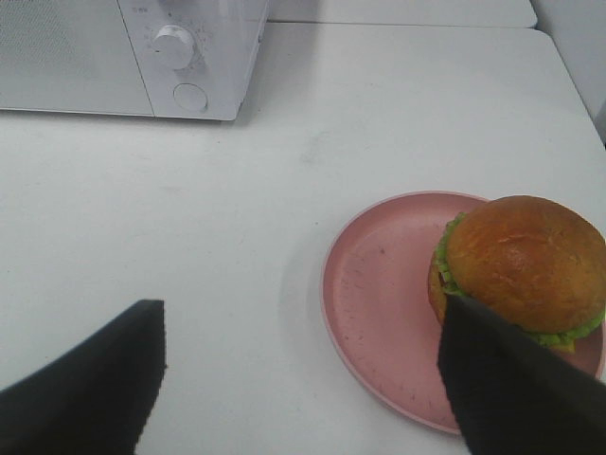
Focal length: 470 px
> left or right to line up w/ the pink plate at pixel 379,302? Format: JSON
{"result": "right"}
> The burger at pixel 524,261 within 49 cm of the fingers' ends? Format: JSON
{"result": true}
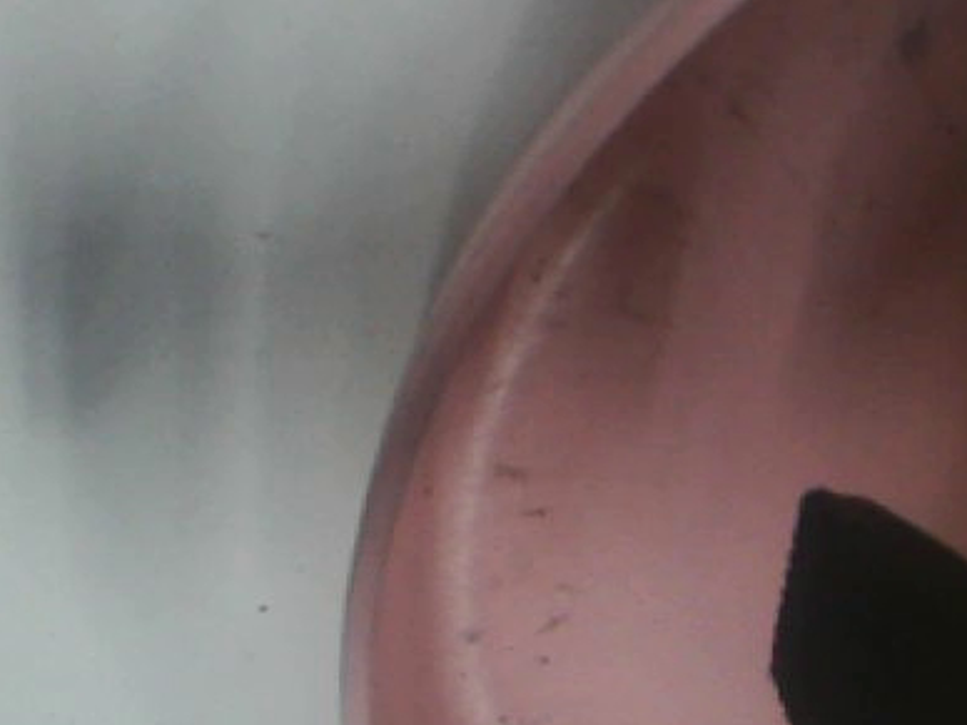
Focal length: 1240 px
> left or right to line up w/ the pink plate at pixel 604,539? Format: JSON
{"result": "right"}
